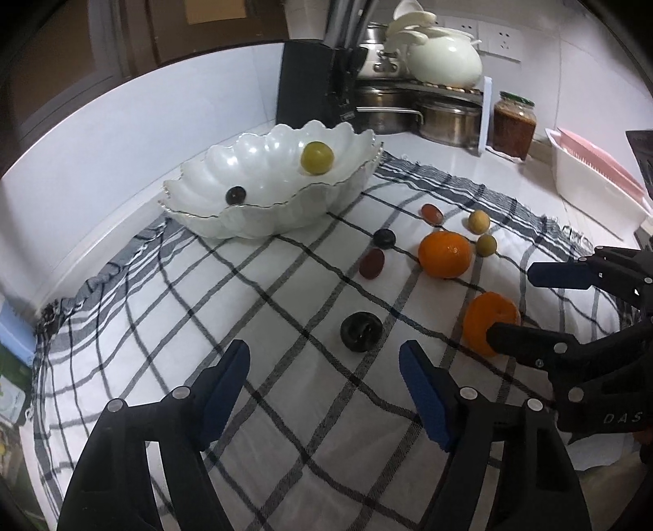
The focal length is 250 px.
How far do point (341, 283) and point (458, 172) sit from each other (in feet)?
0.97

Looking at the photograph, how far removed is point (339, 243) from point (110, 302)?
295 millimetres

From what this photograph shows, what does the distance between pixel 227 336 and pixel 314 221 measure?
14.0 cm

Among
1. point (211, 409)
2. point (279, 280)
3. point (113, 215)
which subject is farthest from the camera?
point (113, 215)

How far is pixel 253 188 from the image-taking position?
34.5 cm

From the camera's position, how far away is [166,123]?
293mm

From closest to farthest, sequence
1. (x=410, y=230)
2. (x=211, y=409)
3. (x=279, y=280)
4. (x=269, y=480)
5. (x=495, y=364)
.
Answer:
(x=211, y=409) → (x=269, y=480) → (x=495, y=364) → (x=279, y=280) → (x=410, y=230)

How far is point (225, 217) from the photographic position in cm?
19.3

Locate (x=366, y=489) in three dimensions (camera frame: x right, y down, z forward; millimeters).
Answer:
(25, 122, 105)

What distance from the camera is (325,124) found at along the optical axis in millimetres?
364

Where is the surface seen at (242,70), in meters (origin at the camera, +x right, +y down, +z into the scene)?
(-0.156, -0.401, 0.342)

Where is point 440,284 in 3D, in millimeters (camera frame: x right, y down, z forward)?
(100, 6, 197)

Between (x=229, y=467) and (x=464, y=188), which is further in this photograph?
(x=464, y=188)

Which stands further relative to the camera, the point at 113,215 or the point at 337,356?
the point at 113,215

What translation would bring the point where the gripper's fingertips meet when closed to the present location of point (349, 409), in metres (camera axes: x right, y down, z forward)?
(0.017, 0.048, 0.012)

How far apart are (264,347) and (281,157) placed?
12.65 inches

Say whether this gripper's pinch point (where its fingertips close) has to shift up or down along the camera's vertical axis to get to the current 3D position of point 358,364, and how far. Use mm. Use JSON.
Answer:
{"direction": "down", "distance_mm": 24}

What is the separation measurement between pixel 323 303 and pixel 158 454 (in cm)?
18.3

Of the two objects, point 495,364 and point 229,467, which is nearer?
point 229,467

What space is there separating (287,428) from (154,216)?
1.230 ft

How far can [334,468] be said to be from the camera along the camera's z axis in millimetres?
117

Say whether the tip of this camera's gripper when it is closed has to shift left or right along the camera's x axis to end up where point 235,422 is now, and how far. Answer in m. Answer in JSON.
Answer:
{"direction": "left", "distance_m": 0.059}

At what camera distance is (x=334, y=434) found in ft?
0.43

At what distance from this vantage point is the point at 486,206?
26.8 centimetres

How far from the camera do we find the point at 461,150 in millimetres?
408

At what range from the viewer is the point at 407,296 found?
0.638 ft

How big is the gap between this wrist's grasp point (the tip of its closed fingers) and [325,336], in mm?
50
